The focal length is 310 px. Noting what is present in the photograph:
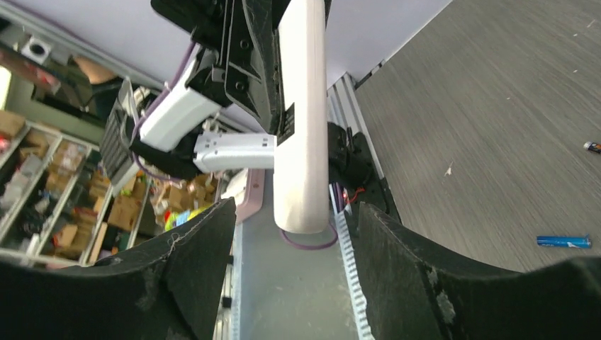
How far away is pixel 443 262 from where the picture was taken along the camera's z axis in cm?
7.2

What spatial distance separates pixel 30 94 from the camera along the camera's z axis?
3491mm

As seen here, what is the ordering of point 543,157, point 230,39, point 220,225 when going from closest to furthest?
point 220,225, point 230,39, point 543,157

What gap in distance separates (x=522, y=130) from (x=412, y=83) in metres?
0.233

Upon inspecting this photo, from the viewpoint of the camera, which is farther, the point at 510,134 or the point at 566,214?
the point at 510,134

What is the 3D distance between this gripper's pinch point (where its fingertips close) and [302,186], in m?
0.010

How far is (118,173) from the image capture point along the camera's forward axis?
2.777ft

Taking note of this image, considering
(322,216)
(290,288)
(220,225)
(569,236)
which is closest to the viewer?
(220,225)

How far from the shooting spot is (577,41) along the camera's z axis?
0.386 m

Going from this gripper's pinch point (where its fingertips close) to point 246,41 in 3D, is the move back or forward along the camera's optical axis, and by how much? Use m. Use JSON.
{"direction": "forward", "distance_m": 0.062}

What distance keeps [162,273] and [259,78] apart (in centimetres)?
14.8

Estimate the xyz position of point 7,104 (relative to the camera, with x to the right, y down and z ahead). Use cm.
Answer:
(-322.5, -72.9, 332.3)

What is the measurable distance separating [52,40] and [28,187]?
136.18 inches

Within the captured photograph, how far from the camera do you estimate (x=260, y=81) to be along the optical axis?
192 millimetres

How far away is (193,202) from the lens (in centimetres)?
334.2

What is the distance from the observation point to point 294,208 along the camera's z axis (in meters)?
0.159

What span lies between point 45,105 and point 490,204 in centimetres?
461.3

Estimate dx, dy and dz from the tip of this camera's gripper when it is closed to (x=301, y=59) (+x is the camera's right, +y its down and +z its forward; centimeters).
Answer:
(0.3, -7.4, 0.8)

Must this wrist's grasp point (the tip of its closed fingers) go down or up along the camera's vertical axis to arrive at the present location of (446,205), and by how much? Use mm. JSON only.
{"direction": "down", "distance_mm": 33}

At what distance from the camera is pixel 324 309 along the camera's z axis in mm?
533

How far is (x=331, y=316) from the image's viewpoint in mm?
517

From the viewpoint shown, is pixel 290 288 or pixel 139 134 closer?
pixel 139 134

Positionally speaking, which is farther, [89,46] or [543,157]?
[89,46]

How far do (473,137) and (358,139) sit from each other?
22.9 centimetres

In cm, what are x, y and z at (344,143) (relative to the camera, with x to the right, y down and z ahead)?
(7.0, -4.6, 51.4)

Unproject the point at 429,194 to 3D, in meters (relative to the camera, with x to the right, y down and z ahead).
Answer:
(0.193, 0.036, 0.466)

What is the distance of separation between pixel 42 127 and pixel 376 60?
418.0cm
